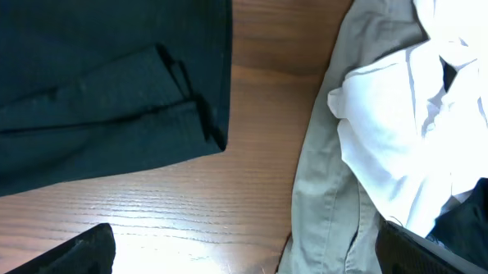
<question>Per the end effector's camera, does it need to go up or down to point at the black garment at <107, 70>?</question>
<answer>up</answer>
<question>How far across, left or right, is the black garment at <107, 70> from the jaws in m?</question>
<answer>left: 0.134 m</answer>
<question>How far forward is the black garment at <107, 70>, measured from the fingertips along where the gripper points in m?</question>
<answer>roughly 0.195 m</answer>
